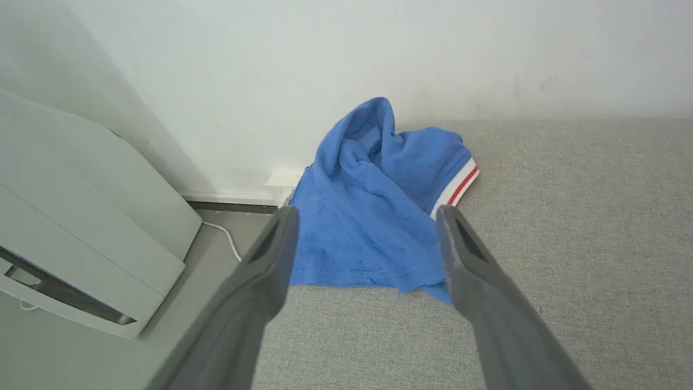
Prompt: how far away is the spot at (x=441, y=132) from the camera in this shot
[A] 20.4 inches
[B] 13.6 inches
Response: B

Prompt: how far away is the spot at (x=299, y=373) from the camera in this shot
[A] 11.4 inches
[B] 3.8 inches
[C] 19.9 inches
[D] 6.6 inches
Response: A

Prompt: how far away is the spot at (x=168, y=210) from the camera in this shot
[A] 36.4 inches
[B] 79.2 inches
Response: A

